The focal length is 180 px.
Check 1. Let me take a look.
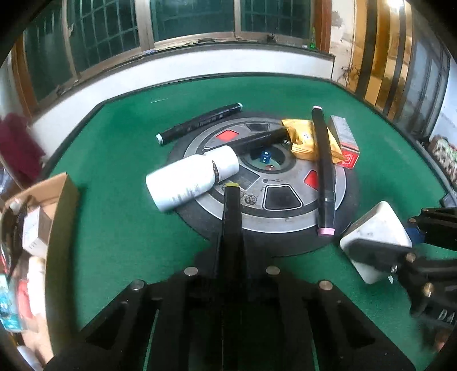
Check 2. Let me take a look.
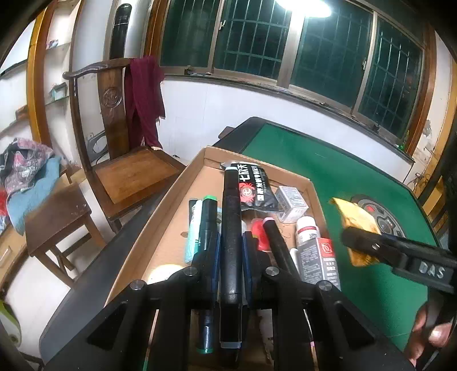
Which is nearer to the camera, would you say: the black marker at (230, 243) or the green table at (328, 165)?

The black marker.

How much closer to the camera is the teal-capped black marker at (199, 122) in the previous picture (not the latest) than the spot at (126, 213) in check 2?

28.1 centimeters.

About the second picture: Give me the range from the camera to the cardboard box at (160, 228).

Around 17.1 centimeters.

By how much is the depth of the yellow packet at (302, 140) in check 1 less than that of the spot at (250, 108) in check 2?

98.8 centimeters.

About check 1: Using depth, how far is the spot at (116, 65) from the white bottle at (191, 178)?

Around 119.2 centimeters.

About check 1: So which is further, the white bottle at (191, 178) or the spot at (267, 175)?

The spot at (267, 175).

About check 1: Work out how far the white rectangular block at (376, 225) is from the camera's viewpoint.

Around 9.1 centimeters.

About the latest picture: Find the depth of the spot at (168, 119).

Around 142.2 centimeters.

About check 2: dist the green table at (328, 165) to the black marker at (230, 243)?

Around 45.3 centimeters.

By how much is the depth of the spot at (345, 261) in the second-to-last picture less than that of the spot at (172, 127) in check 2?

134.2 centimeters.

